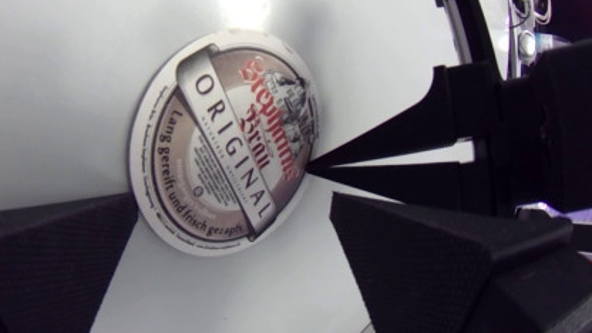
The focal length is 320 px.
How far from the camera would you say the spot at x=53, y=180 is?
83 mm

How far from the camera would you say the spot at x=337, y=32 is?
162 mm

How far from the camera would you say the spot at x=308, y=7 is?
143 mm

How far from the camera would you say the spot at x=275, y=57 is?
135 mm

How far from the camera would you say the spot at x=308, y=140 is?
163 mm

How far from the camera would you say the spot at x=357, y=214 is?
97 mm

